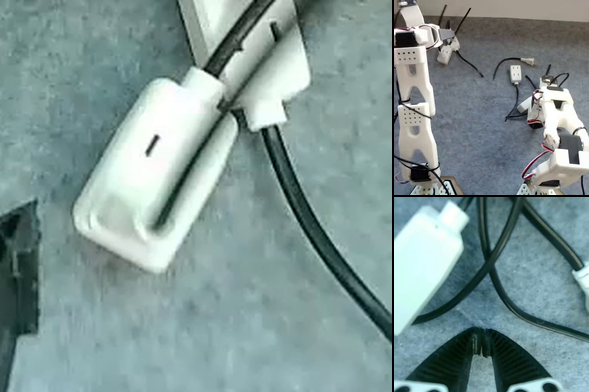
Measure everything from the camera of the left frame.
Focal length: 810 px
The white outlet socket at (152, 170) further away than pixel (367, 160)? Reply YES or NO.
NO

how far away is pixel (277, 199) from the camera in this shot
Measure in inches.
approximately 10.2 inches

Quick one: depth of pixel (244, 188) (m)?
approximately 0.257 meters

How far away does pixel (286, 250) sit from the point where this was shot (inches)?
approximately 10.1 inches

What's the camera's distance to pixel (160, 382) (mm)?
approximately 244 millimeters

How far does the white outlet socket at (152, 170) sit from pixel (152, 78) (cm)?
approximately 4.1 centimeters

